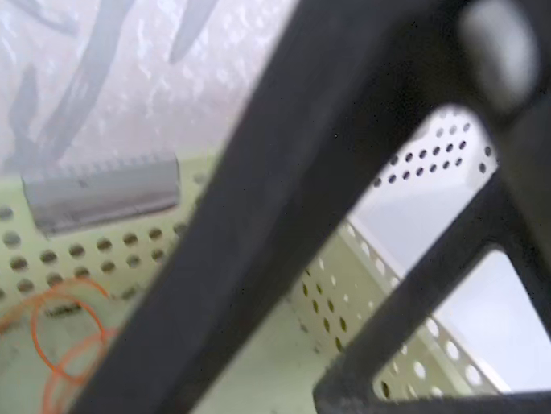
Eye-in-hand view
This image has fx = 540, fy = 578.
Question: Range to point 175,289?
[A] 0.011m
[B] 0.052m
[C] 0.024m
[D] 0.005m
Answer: B

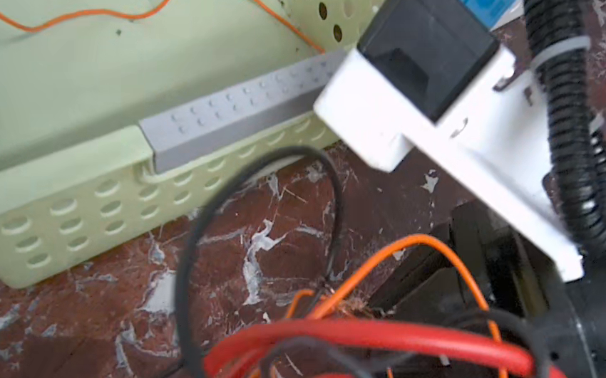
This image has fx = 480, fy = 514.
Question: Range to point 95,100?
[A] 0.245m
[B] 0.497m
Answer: A

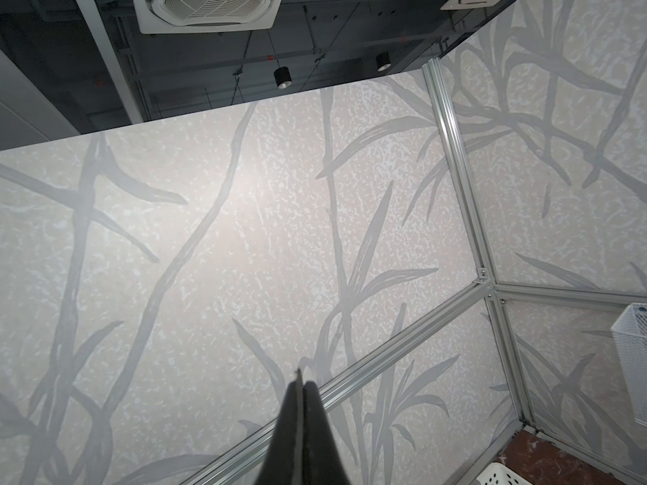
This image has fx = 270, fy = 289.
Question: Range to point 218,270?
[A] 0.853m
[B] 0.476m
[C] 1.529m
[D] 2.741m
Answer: B

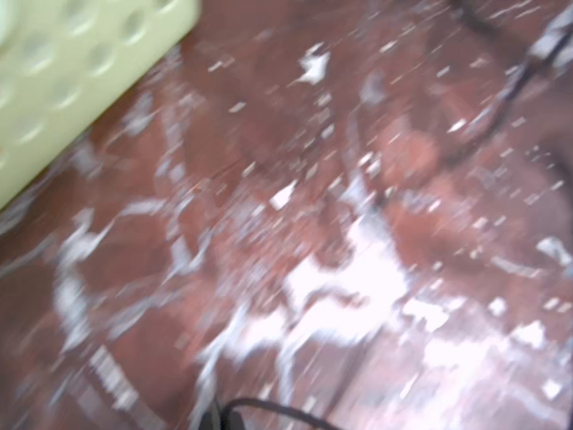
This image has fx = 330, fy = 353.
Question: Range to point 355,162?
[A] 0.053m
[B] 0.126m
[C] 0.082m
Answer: B

